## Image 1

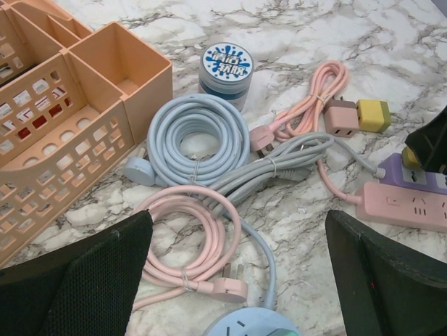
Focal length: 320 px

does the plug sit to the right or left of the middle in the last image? right
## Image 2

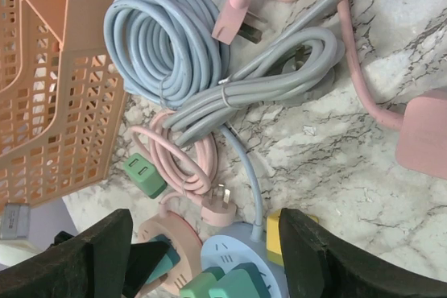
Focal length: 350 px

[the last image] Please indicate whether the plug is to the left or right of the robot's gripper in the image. left
